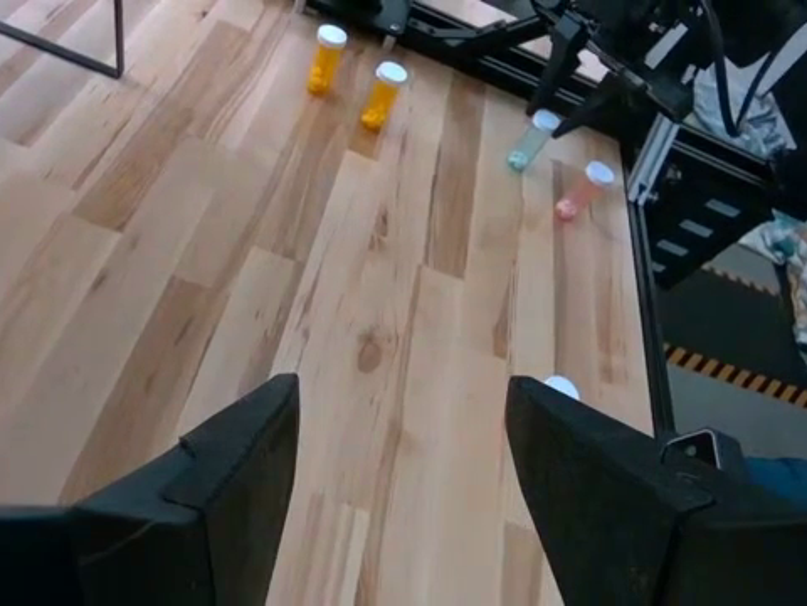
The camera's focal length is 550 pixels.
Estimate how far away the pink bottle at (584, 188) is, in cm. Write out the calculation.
Actual size ≈ 6.6 cm
Opposite edges: (557, 216), (607, 166)
Size in pixels = √((607 - 557)² + (216 - 166)²) = 71 px
Distance = focal length × actual size / size in pixels = 550 × 6.6 / 71 = 51.1 cm
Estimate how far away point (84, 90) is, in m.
0.451
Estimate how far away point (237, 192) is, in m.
0.446
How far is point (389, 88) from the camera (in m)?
0.502
